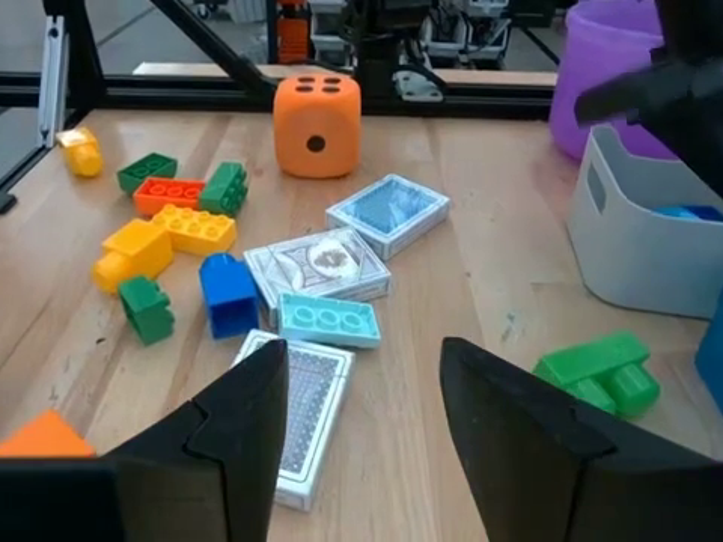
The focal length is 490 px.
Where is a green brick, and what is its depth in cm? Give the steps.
Position in the image: (151, 318)
Opposite edges: (137, 277), (158, 340)
Size in the image = √((158 − 137)² + (340 − 277)²) = 66 px
Physical size ≈ 4.3 cm
Distance = focal length × physical size / size in the image = 490 × 4.3 / 66 = 31.9 cm
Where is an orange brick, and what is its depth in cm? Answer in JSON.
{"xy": [47, 438], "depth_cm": 23.1}
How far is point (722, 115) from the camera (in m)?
0.28
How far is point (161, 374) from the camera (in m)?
0.30
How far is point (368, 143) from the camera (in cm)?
54.5
